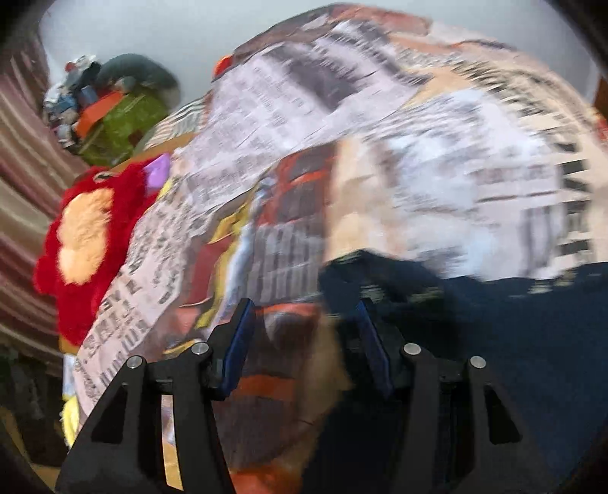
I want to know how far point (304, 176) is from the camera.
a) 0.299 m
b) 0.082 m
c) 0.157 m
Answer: c
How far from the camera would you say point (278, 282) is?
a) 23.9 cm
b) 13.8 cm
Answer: b
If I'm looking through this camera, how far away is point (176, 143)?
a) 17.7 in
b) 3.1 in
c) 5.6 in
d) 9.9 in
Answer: a
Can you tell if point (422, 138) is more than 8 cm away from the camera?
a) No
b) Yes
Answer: b
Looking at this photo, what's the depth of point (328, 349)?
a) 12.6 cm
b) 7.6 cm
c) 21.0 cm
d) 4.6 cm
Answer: a
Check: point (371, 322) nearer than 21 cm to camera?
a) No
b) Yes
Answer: b
